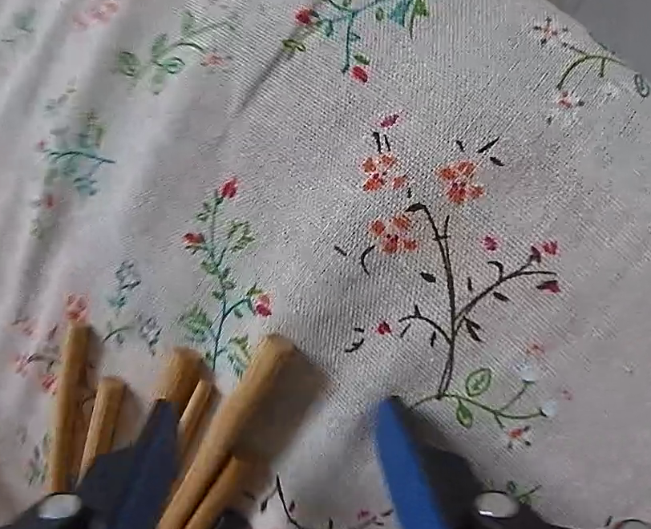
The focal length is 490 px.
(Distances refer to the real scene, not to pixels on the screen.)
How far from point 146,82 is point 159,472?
11.6cm

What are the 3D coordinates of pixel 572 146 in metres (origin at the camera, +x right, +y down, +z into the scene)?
(0.059, -0.028, 0.105)

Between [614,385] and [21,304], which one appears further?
[21,304]

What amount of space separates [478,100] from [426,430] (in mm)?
83

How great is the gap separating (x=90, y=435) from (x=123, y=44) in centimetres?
13.7

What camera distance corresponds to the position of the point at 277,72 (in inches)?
5.05

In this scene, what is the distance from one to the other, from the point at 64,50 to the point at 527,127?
16.0 cm

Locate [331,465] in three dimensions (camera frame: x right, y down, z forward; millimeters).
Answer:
(2, 55, 129)

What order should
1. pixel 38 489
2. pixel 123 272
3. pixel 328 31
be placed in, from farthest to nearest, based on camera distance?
pixel 38 489 > pixel 123 272 > pixel 328 31

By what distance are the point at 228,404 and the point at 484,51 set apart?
4.59 inches

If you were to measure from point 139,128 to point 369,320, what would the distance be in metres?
0.092

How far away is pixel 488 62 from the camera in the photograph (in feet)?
0.361

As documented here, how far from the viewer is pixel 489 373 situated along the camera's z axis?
11.4cm

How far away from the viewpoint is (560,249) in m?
0.107

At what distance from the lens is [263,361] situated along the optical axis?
0.130m

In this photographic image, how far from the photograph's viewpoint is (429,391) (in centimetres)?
11.9

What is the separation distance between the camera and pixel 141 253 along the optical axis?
14.6 cm

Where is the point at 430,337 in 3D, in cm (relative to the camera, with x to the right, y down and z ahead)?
(2.6, 1.8, 11.8)

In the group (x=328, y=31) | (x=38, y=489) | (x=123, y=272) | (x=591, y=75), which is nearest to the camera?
(x=591, y=75)

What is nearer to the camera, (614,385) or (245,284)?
(614,385)

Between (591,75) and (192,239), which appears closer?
(591,75)

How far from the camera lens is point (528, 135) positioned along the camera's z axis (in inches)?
4.26

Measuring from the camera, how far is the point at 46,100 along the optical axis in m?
0.159
